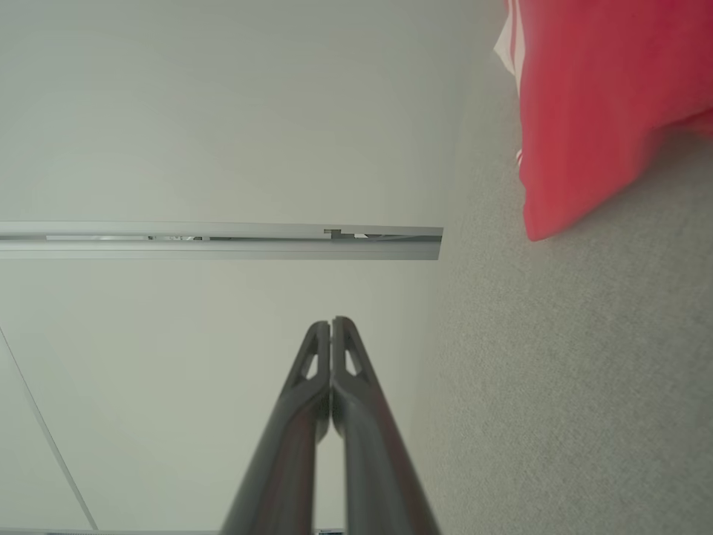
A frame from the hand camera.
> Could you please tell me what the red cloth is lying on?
The red cloth is lying on a grey, textured surface.
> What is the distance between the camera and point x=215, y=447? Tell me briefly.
0.886 m from the camera.
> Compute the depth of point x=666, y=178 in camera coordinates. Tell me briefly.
About 0.158 m from the camera.
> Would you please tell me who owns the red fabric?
The photo can't show that.
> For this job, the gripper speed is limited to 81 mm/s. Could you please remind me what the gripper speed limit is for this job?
81 mm/s.
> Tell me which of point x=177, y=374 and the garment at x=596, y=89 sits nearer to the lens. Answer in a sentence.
The garment at x=596, y=89 is in front.
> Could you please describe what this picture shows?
A two-fingered gripper points toward a grey textured surface with a red cloth on it, beside pale panels separated by a metallic-looking strip with a narrow gap.
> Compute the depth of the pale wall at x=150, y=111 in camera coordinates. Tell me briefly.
Roughly 0.628 m.
